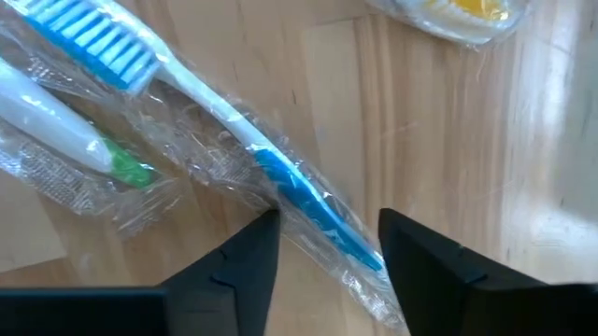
vertical distance from gripper axis to the wrapped blue-and-white toothbrush seen at <279, 173> (tool frame)? Round it. Tell me briefly. -> Moving 2 cm up aligns it.
